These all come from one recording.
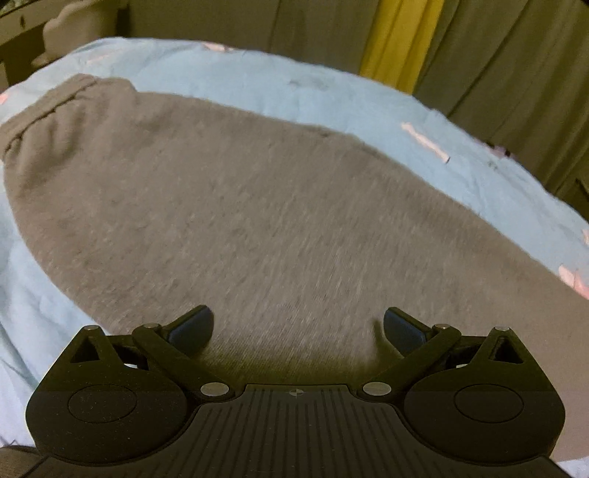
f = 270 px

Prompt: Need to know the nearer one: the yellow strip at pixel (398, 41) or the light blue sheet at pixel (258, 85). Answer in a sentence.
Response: Of the yellow strip at pixel (398, 41) and the light blue sheet at pixel (258, 85), the camera is closer to the light blue sheet.

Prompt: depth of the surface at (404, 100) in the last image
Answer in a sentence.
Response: The range from the camera to the surface at (404, 100) in the last image is 0.448 m.

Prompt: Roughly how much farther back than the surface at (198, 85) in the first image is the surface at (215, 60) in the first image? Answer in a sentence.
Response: The surface at (215, 60) in the first image is farther from the camera than the surface at (198, 85) in the first image by 0.056 m.

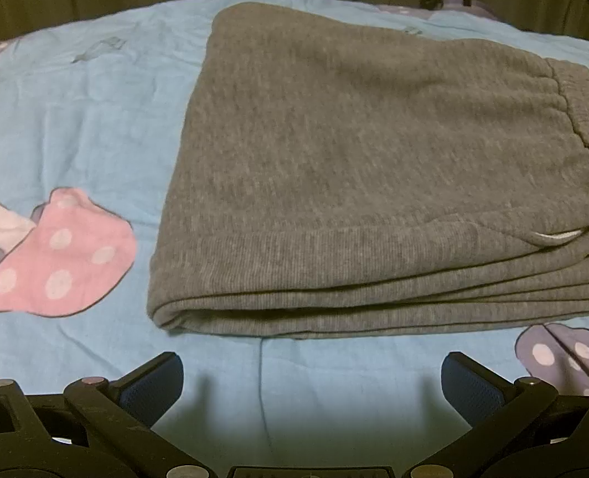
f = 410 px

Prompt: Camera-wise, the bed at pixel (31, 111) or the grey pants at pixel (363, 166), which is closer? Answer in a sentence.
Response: Of the two, the bed at pixel (31, 111) and the grey pants at pixel (363, 166), the one nearest the camera is the grey pants.

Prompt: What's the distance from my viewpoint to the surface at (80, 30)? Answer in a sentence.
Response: From the lens, the surface at (80, 30) is about 0.441 m away.

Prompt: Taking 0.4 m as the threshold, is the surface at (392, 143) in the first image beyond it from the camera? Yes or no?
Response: No.

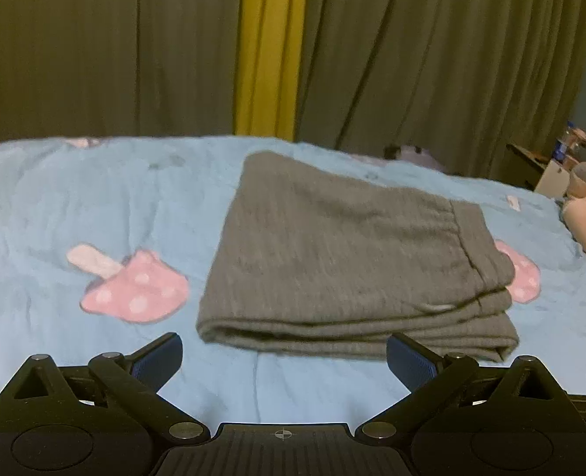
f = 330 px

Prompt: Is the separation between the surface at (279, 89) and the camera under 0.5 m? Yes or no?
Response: No.

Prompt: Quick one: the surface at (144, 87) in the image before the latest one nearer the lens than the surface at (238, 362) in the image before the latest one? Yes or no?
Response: No.

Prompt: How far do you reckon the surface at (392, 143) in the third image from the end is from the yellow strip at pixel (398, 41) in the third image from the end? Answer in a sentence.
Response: Taking depth into account, the surface at (392, 143) in the third image from the end and the yellow strip at pixel (398, 41) in the third image from the end are 0.856 m apart.

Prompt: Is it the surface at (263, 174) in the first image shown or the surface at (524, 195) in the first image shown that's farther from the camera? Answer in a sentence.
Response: As for the surface at (263, 174) in the first image shown and the surface at (524, 195) in the first image shown, the farther away is the surface at (524, 195) in the first image shown.

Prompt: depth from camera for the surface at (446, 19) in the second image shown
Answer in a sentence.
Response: The z-distance from the camera to the surface at (446, 19) in the second image shown is 0.514 m.

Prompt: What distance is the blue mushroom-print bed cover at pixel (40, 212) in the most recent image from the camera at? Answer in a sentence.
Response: The camera's distance to the blue mushroom-print bed cover at pixel (40, 212) in the most recent image comes out to 0.370 m.

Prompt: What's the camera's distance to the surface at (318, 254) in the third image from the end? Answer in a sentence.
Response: Along the camera's viewing axis, the surface at (318, 254) in the third image from the end is 0.191 m out.

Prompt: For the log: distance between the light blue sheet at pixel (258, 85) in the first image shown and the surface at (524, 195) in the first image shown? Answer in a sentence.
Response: The light blue sheet at pixel (258, 85) in the first image shown and the surface at (524, 195) in the first image shown are 0.509 m apart.

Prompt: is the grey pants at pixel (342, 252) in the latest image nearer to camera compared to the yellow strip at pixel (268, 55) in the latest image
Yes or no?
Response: Yes.

